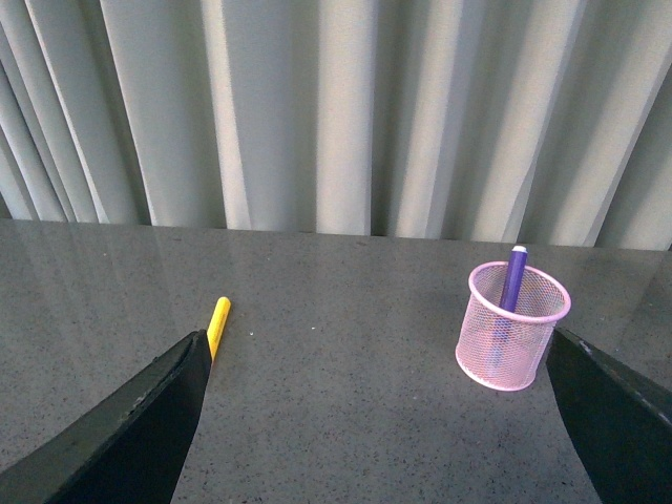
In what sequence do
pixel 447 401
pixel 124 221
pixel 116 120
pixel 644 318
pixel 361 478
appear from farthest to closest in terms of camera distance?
pixel 124 221, pixel 116 120, pixel 644 318, pixel 447 401, pixel 361 478

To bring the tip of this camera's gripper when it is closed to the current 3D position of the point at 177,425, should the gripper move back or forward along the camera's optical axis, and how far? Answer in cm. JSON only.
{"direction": "back", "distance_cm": 1.8}

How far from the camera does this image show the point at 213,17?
1.632ft

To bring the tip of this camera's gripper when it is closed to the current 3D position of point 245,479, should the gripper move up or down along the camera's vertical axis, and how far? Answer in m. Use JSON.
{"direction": "down", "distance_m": 0.149}

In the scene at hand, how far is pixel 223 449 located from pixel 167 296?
9.37 inches

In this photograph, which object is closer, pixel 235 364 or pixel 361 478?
pixel 361 478

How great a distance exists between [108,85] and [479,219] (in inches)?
23.13

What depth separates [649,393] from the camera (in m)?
0.075

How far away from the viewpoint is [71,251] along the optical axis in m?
0.607

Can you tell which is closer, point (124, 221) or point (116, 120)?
point (116, 120)

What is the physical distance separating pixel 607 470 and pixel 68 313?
0.546 meters

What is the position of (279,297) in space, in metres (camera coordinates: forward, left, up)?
(0.522, 0.070, -0.049)

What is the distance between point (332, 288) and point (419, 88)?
290mm

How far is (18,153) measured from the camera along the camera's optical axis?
1.976ft

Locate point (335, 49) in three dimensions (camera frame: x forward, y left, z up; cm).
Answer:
(52.3, 0.1, 26.2)

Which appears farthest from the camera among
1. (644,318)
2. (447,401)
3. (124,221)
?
(124,221)

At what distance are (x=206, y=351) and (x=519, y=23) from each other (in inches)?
23.35

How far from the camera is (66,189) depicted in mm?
632

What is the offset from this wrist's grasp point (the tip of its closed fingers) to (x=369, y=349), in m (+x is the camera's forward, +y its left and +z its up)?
(0.347, -0.027, -0.076)

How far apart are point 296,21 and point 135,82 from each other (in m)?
0.221

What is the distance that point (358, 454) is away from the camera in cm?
34.2

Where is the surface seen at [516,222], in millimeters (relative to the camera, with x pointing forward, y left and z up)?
(645, -278, 56)

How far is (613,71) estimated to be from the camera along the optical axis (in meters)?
0.544

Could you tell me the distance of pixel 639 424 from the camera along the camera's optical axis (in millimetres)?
73

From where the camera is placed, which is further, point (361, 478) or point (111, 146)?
point (111, 146)

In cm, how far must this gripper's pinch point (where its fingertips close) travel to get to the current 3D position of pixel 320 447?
28.0

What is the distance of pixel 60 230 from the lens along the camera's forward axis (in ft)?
2.172
